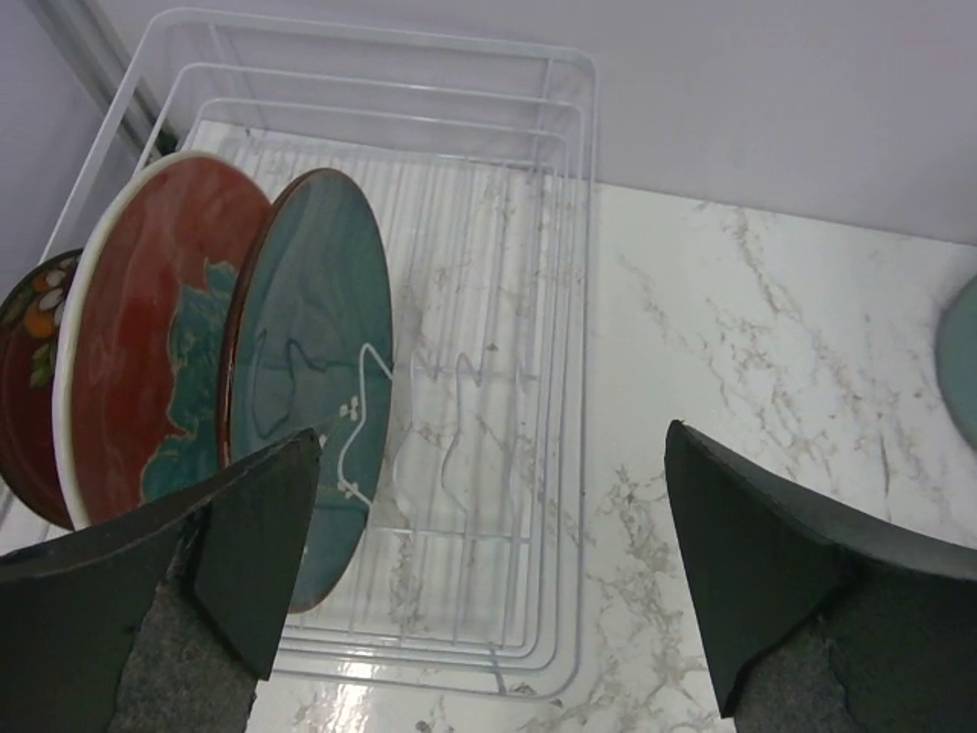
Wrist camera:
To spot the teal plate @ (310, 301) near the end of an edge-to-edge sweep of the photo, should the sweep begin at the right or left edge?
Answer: Right.
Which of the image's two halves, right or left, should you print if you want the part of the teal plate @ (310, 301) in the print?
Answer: Left.
